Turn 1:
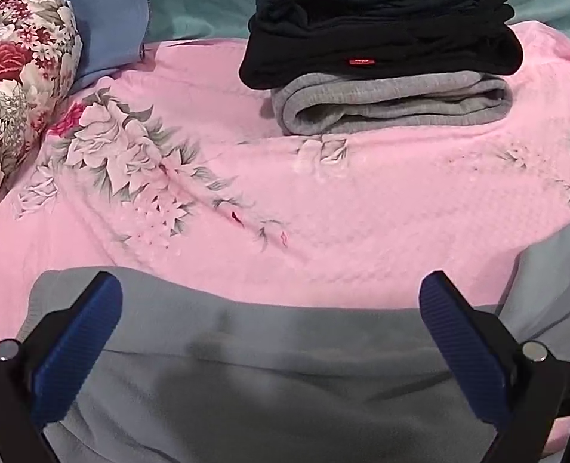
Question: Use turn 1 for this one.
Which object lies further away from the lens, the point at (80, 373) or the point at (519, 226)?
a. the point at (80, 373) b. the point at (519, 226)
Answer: b

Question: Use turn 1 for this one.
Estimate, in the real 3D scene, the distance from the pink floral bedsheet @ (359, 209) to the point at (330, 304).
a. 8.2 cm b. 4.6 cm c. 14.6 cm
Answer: a

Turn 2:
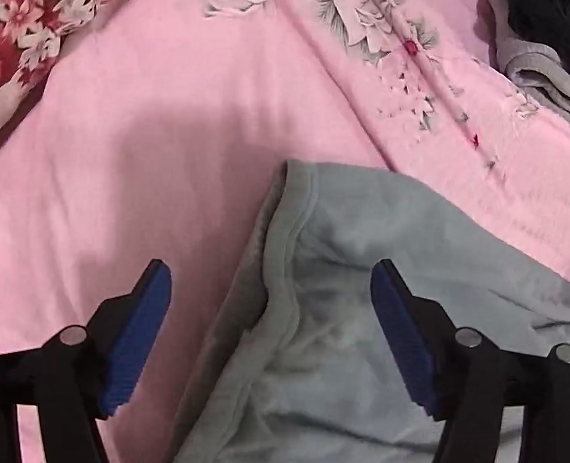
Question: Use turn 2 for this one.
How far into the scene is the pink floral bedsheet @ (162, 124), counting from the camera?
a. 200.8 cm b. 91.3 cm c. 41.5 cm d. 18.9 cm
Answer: d

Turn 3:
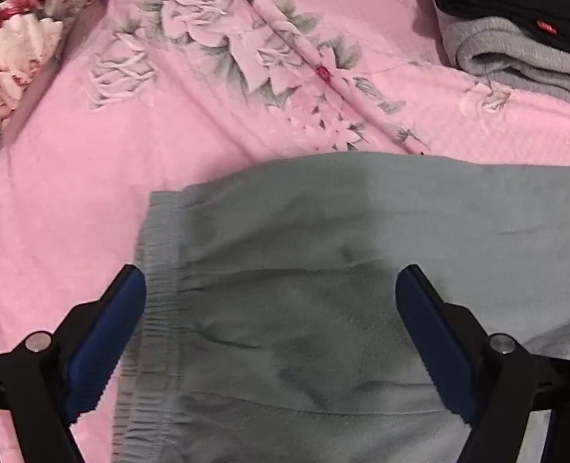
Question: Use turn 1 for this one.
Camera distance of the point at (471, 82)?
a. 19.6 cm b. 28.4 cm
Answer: b

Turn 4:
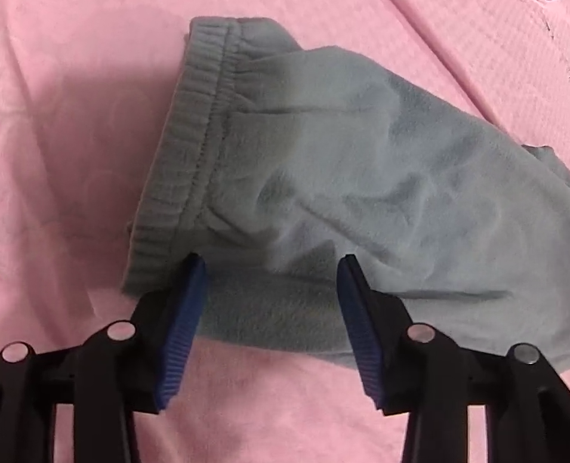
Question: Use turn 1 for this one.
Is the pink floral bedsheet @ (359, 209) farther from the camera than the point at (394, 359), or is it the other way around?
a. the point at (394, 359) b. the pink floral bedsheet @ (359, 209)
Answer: b

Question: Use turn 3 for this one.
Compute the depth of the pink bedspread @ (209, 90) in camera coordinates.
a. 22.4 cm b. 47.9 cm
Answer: a

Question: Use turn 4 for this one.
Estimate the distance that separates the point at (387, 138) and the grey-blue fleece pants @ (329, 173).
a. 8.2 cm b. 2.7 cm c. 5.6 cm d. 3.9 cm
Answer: d

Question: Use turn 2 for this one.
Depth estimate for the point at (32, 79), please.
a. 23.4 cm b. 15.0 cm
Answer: b

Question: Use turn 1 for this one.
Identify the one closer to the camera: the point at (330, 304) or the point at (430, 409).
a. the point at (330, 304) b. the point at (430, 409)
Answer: b

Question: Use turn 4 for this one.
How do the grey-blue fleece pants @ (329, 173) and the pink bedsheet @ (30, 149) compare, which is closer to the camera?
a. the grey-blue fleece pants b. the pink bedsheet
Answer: b

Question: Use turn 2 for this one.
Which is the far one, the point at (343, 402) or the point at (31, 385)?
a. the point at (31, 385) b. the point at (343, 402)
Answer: b

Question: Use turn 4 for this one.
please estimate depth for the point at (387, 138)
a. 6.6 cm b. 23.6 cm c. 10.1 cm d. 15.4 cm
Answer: d

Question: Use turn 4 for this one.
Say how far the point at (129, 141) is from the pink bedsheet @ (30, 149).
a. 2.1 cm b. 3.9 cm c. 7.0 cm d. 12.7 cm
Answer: b

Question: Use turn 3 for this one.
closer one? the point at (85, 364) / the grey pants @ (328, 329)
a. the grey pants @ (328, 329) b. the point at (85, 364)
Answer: b

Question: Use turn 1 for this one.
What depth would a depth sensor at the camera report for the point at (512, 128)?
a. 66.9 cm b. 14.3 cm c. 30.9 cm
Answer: c

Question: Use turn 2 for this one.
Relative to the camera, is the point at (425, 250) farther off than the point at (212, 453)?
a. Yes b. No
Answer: a

